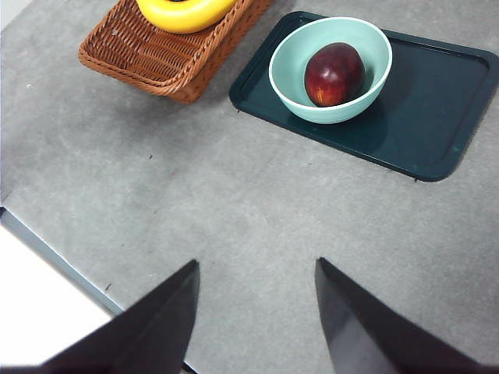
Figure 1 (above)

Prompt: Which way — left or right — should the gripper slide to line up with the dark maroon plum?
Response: Right

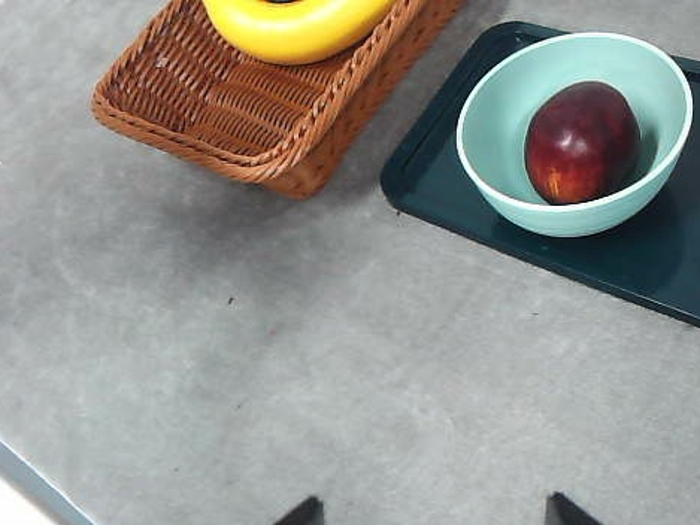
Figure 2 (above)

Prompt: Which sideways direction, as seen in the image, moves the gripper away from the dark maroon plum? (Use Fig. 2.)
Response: Left

